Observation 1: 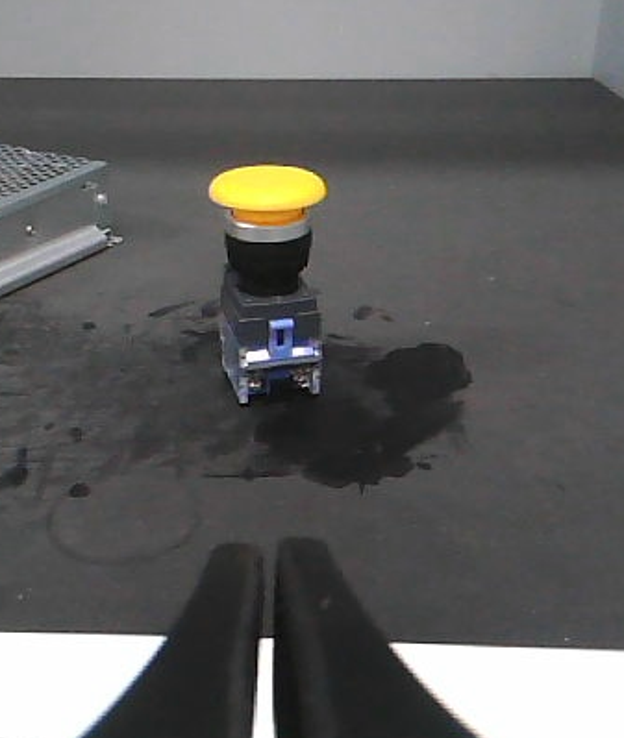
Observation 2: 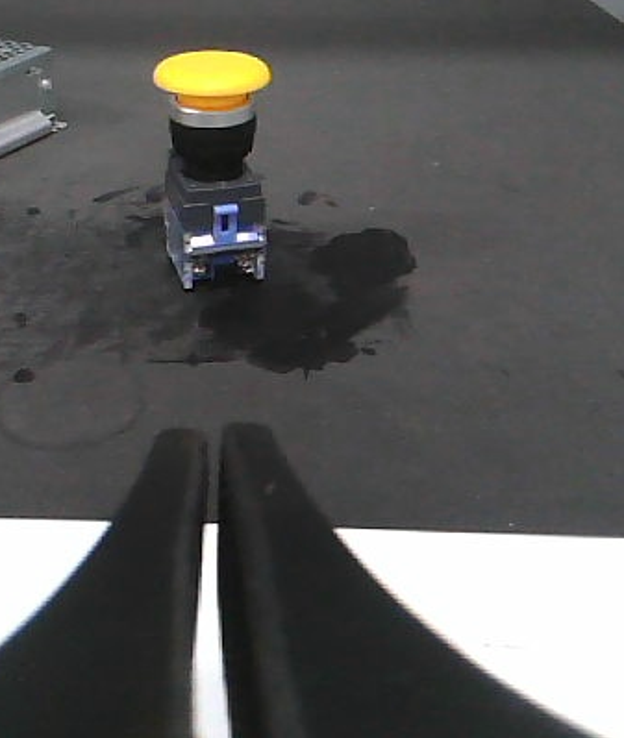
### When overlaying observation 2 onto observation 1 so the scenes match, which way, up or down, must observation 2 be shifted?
Down

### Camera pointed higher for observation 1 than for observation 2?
Yes

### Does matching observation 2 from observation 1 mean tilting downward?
Yes

